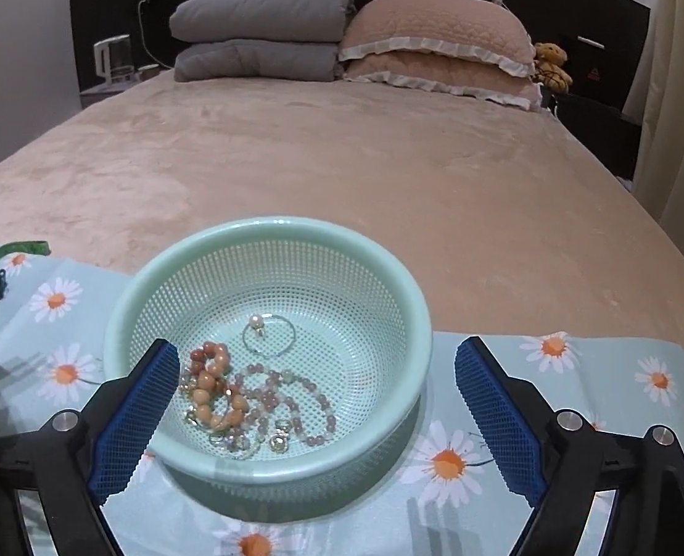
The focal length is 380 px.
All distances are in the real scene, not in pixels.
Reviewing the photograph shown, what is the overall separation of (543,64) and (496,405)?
160.3cm

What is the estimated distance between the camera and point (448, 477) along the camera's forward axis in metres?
0.215

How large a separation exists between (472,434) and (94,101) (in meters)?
1.847

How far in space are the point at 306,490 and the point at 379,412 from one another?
0.273ft

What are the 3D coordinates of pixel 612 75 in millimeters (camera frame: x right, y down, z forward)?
(1223, -838, 1176)

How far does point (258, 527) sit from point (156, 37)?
6.582 feet

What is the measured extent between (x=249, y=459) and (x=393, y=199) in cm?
37.4

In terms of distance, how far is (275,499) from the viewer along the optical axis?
20.8cm

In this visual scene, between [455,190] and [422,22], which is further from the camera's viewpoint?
[422,22]

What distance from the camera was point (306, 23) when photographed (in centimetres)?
100.5

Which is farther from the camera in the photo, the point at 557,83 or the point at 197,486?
the point at 557,83

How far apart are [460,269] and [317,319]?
0.546ft

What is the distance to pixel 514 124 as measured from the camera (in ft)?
2.834

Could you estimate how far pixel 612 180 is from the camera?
0.665 meters

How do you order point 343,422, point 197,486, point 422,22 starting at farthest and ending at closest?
point 422,22 → point 343,422 → point 197,486

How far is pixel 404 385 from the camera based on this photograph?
195mm

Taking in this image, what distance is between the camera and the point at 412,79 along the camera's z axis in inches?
43.24

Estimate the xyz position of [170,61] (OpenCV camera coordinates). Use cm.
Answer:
(-83.6, -105.5, 150.4)

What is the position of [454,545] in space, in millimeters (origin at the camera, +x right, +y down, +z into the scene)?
(72, 167, 185)

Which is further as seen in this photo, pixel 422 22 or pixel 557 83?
pixel 557 83

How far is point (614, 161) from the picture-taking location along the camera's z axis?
1178 mm

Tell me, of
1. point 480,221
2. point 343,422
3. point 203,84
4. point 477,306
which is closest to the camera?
point 343,422

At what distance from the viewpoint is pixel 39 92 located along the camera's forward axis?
1360 millimetres
